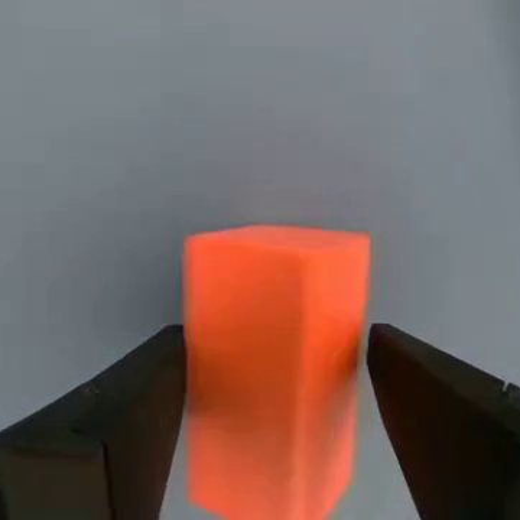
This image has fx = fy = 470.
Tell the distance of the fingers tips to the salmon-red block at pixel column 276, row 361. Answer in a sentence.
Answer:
The distance separating the salmon-red block at pixel column 276, row 361 from the fingertips is 24 mm.
